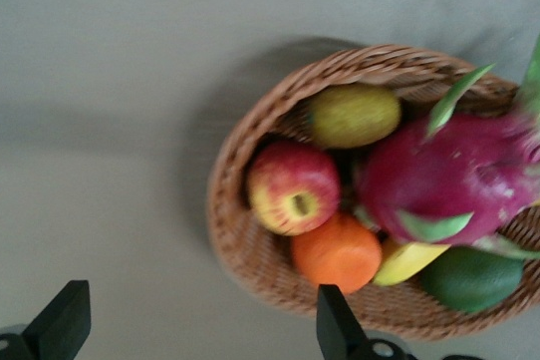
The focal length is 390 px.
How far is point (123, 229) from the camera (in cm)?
36.9
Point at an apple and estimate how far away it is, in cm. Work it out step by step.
Location: (292, 176)
Endpoints: (247, 187), (340, 187)
Size in pixels = 340 − 247 = 93 px
Physical size ≈ 6.9 cm
Distance from the camera = focal length × physical size / size in pixels = 390 × 6.9 / 93 = 28.9 cm
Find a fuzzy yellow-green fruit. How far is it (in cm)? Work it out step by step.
Location: (357, 115)
Endpoints: (310, 121), (400, 109)
Size in pixels = √((400 − 310)² + (121 − 109)²) = 91 px
Physical size ≈ 6.3 cm
Distance from the camera = focal length × physical size / size in pixels = 390 × 6.3 / 91 = 27.0 cm
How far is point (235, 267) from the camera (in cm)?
32.4
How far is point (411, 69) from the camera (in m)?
0.262
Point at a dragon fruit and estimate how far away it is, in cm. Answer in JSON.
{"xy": [449, 178], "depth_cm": 24.8}
